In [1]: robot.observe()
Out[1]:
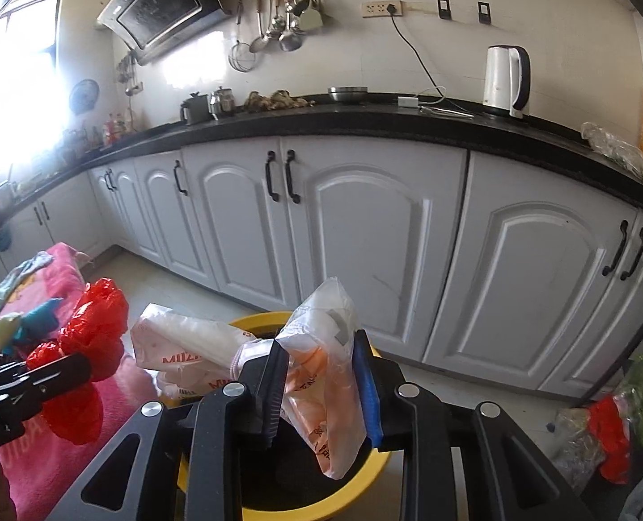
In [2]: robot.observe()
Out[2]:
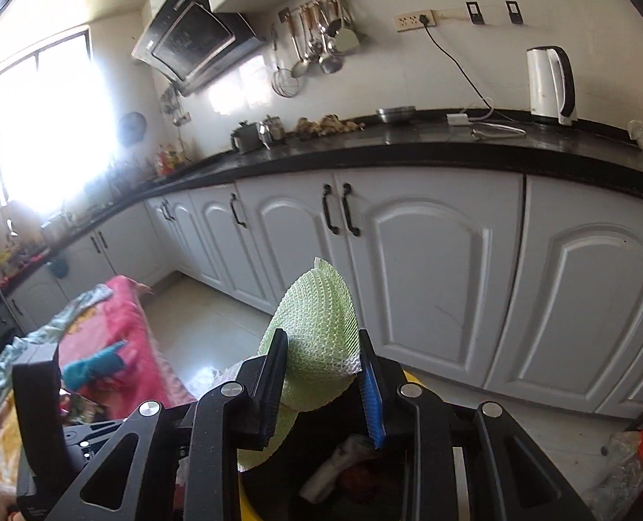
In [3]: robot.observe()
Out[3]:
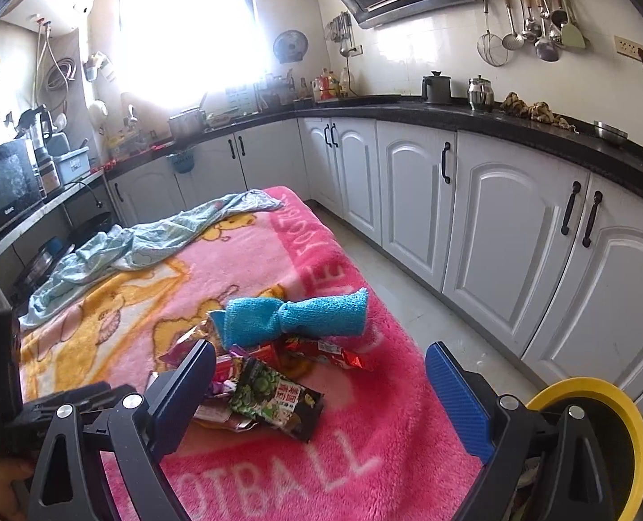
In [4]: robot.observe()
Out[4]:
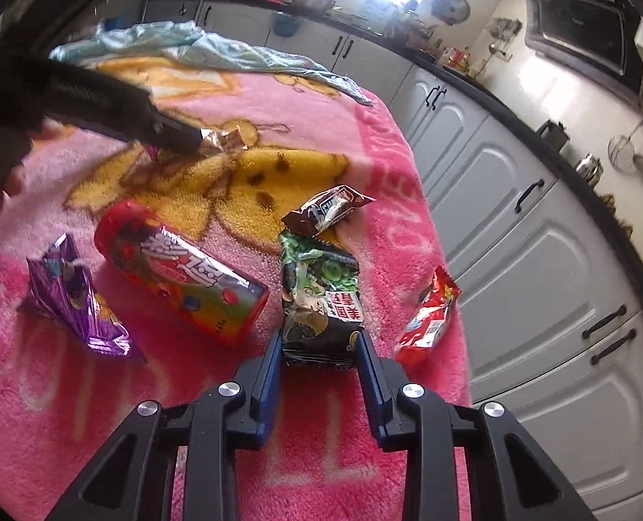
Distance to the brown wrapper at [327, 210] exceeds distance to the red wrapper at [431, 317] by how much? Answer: around 34 mm
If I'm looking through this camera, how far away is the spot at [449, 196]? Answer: around 932 mm
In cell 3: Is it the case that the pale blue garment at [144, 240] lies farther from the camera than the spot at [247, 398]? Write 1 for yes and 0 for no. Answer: 1
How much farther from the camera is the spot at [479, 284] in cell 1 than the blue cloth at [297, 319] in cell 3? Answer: 262 mm
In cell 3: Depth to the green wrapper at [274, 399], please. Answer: around 208 mm
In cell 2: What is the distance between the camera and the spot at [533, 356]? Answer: around 471 mm
